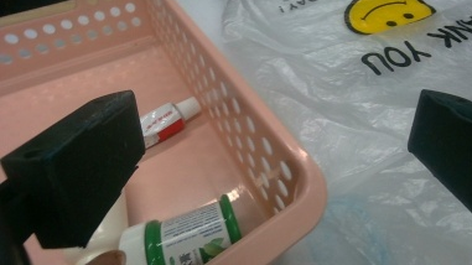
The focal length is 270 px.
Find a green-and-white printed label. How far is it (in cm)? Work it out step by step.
Location: (193, 233)
Edges: (162, 247), (226, 228)
Size in the image = sqrt((226 - 162)**2 + (247 - 228)**2) = 67 px
Physical size ~ 3.1 cm
Distance from the camera = focal length * physical size / size in the image = 270 * 3.1 / 67 = 12.5 cm
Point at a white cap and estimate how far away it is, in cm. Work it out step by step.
Location: (131, 238)
Edges: (119, 244), (144, 243)
Size in the image = sqrt((144 - 119)**2 + (244 - 243)**2) = 25 px
Physical size ~ 1.2 cm
Distance from the camera = focal length * physical size / size in the image = 270 * 1.2 / 25 = 13.0 cm
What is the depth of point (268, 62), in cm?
27.3
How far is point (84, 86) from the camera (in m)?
0.25
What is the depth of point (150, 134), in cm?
19.7
